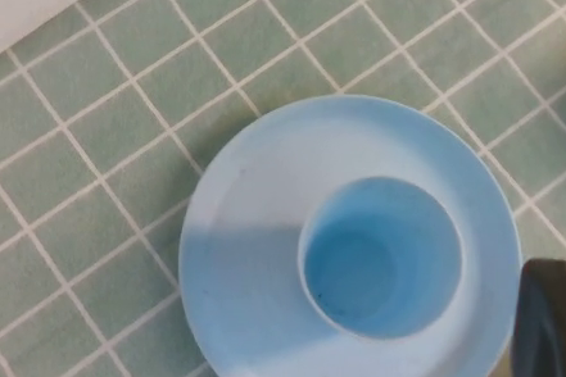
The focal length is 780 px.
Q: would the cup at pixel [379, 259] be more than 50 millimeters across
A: Yes
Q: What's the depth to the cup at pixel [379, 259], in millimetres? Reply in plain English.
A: The camera is 470 millimeters from the cup at pixel [379, 259].
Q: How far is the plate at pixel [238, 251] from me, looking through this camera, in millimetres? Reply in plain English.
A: Approximately 475 millimeters.
